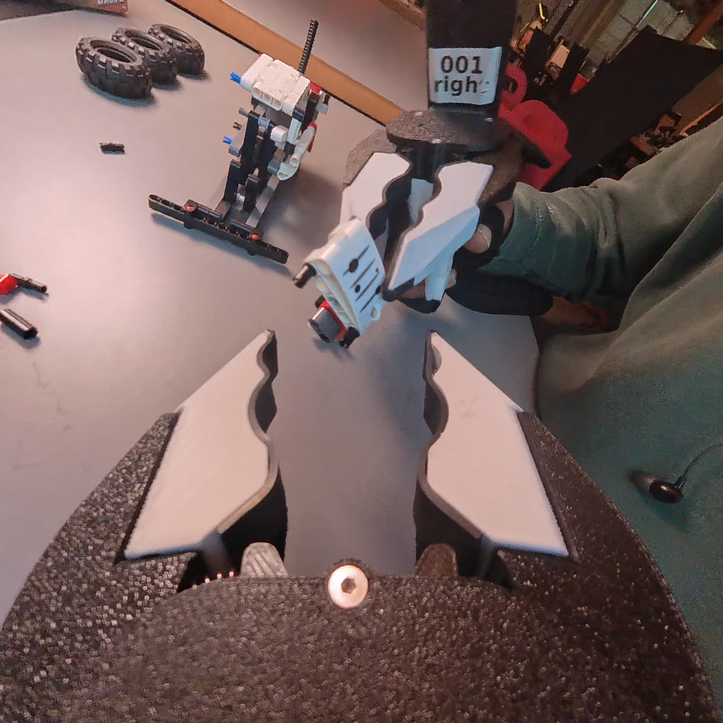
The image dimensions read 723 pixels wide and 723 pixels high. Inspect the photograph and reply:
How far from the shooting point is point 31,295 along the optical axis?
180 mm

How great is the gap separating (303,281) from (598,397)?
0.24 m

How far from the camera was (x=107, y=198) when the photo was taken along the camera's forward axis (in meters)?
0.24

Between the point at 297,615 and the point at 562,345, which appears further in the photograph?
the point at 562,345

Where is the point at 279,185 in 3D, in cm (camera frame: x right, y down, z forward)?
(-8.2, -17.4, 34.3)

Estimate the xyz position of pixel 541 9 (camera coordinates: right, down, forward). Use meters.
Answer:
(2.191, -4.267, 4.308)

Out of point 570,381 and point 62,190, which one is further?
point 570,381

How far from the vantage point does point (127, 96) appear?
0.32 metres

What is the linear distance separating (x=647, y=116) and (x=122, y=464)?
1239mm

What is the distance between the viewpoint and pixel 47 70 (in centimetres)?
29.6

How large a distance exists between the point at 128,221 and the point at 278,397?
0.543ft

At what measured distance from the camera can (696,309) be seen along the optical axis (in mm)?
233

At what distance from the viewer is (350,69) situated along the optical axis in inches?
22.44

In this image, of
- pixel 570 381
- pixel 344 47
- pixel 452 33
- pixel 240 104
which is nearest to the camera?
pixel 452 33

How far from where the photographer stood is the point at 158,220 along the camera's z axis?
0.25m

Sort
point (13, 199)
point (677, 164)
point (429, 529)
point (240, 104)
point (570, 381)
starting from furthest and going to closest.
point (240, 104), point (677, 164), point (570, 381), point (13, 199), point (429, 529)

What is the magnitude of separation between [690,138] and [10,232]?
543mm

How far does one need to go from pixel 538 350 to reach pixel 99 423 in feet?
1.24

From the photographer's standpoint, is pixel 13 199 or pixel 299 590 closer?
pixel 299 590

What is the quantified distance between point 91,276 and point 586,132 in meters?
1.27

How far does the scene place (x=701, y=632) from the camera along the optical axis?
0.17 meters

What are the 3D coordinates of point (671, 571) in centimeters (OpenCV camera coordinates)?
(17.4, 11.8, 19.0)

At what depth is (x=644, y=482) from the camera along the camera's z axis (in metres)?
0.21
